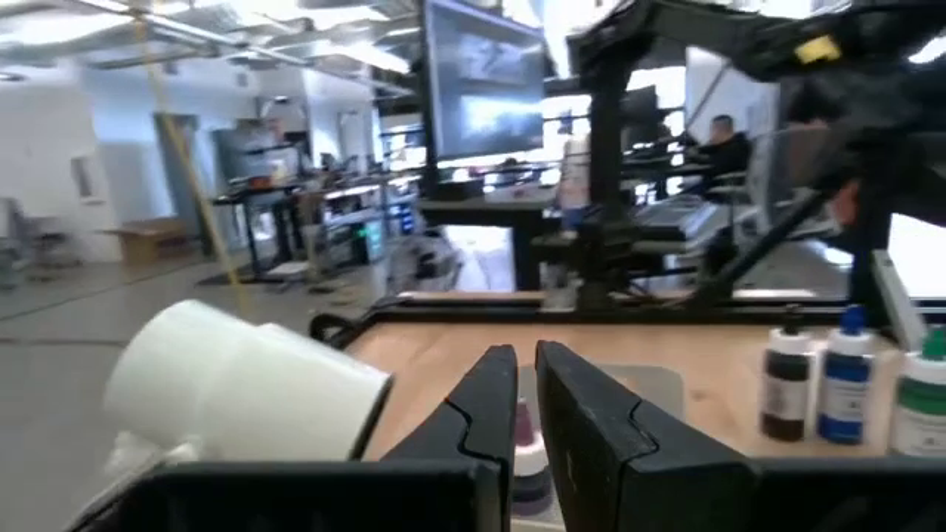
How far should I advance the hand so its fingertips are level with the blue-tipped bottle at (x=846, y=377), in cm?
The blue-tipped bottle at (x=846, y=377): 24.6 cm.
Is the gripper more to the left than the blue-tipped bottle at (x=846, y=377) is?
yes
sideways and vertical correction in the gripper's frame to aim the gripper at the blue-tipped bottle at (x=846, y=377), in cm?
Go 29.7 cm to the right and 16.2 cm down.
